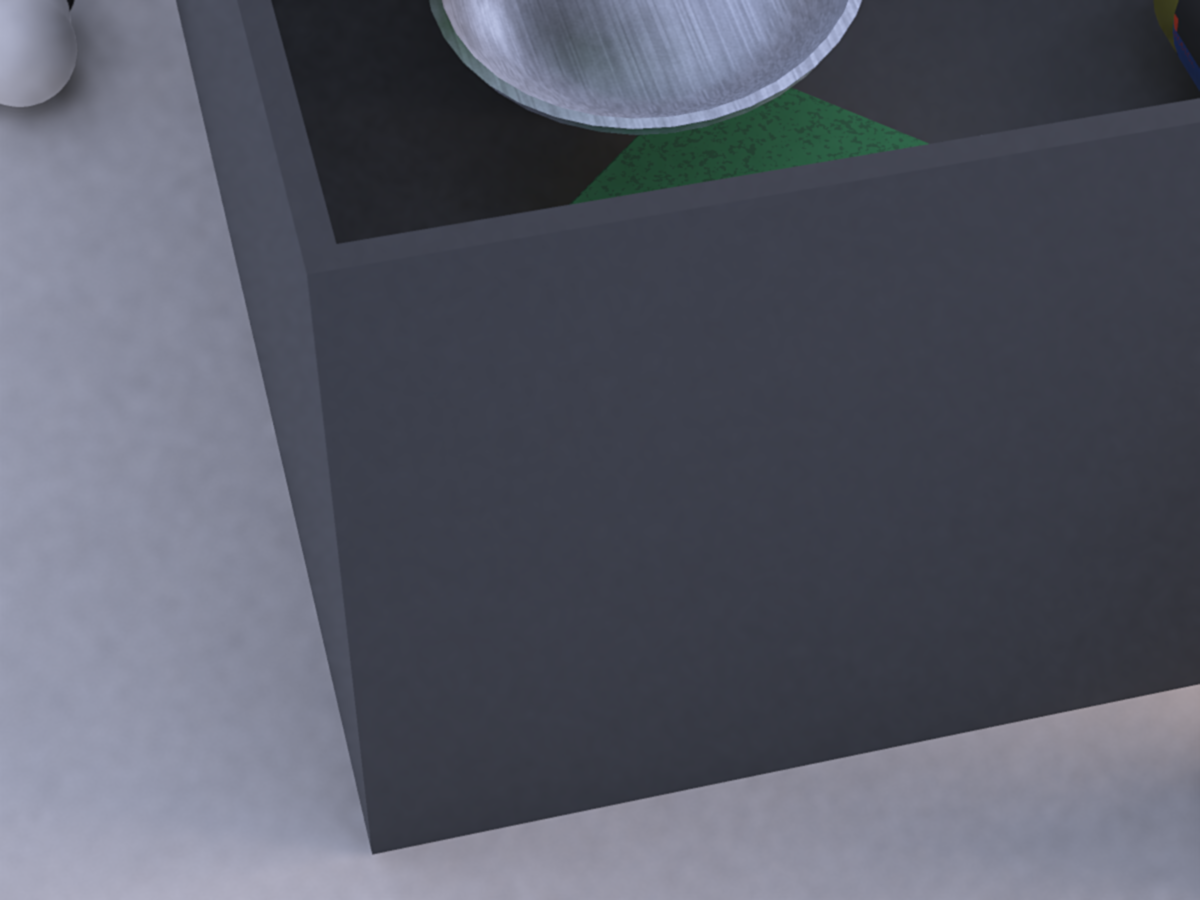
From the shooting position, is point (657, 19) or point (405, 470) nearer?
point (405, 470)

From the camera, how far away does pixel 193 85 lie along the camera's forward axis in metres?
0.756

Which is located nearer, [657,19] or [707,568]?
[707,568]

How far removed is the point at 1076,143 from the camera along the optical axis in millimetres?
480

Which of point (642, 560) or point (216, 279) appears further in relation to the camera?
point (216, 279)

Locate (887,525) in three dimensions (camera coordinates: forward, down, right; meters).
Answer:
(0.545, 0.015, 0.057)

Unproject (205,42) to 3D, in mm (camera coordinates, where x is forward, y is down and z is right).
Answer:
(655, -98, -94)

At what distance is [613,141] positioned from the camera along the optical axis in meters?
0.735

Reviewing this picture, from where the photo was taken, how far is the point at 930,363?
513mm

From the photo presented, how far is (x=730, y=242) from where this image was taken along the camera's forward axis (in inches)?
18.78

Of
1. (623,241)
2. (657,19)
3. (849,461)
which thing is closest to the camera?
(623,241)

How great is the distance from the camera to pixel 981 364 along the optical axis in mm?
516

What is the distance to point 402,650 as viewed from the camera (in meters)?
0.536

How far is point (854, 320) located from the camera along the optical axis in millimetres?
499

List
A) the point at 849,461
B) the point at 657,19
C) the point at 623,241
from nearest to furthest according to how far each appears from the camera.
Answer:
1. the point at 623,241
2. the point at 849,461
3. the point at 657,19

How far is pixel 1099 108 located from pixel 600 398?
29.3 centimetres

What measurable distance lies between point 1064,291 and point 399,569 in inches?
5.31

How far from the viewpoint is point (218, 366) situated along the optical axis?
26.85 inches

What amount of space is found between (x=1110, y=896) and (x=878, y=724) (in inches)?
2.40

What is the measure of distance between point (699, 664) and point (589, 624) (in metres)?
0.031

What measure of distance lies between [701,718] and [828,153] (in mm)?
170

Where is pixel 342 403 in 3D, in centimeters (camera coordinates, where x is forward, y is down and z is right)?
(48.2, -0.8, -4.5)

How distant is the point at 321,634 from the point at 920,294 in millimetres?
188
